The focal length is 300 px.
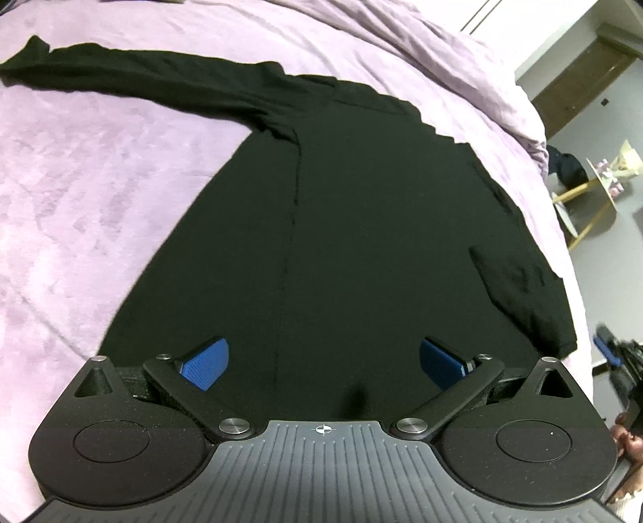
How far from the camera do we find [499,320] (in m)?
0.273

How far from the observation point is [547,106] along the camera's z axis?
7.634ft

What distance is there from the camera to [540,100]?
246.5 cm

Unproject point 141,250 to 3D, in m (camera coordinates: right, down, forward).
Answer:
(-0.114, -0.011, 0.165)

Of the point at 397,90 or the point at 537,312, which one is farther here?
the point at 397,90

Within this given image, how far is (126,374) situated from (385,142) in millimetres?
343

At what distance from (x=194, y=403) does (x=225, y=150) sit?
221mm

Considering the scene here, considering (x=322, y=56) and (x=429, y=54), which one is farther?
(x=429, y=54)

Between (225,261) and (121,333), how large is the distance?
7.5 centimetres

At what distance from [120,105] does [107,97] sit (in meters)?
0.023

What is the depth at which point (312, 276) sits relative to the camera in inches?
7.53

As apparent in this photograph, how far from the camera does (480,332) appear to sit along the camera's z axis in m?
0.247

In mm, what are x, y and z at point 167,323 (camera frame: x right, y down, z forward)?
(-84, 30, 147)

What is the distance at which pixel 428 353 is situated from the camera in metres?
0.124

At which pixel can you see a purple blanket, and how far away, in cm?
(101, 201), 16.5 cm

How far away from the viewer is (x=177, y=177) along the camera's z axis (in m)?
0.202

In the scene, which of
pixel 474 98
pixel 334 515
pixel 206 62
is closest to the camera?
pixel 334 515

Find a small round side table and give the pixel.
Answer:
(609, 194)

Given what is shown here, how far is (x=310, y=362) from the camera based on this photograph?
16.4 centimetres
